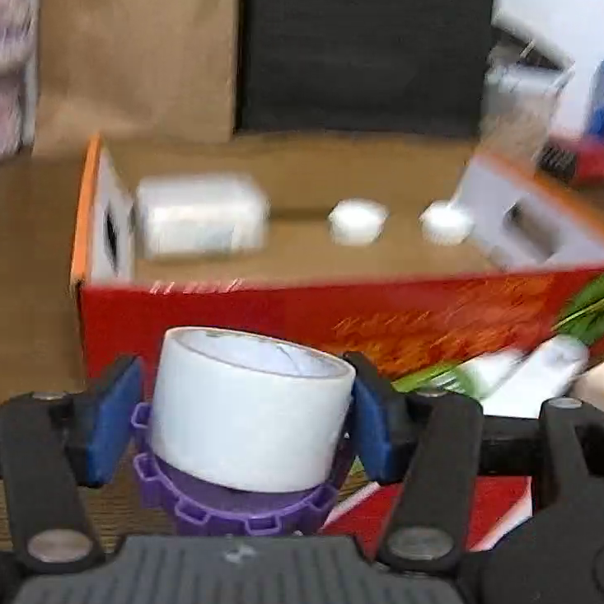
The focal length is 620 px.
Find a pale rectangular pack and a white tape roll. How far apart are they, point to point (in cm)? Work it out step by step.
Pale rectangular pack: at (201, 214), depth: about 42.7 cm
White tape roll: at (250, 420), depth: about 11.0 cm
Gap in the image plane: about 4.9 cm
Depth gap = 42.7 - 11.0 = 31.7 cm
Distance = sqrt(gap in the image plane^2 + depth gap^2) = sqrt(4.9^2 + 31.7^2) = 32.1 cm
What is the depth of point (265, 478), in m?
0.110
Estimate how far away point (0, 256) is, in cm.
41.8
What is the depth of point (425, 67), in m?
0.597
